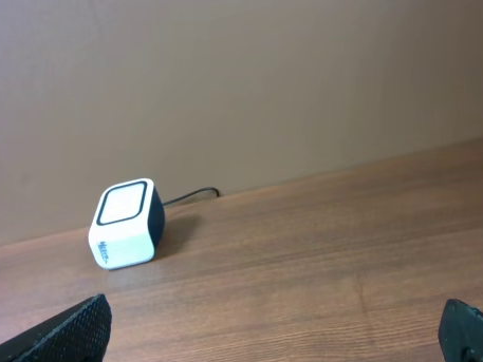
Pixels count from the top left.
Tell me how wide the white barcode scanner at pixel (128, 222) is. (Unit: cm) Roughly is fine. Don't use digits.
eleven centimetres
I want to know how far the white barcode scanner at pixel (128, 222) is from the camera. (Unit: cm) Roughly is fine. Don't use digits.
forty-eight centimetres
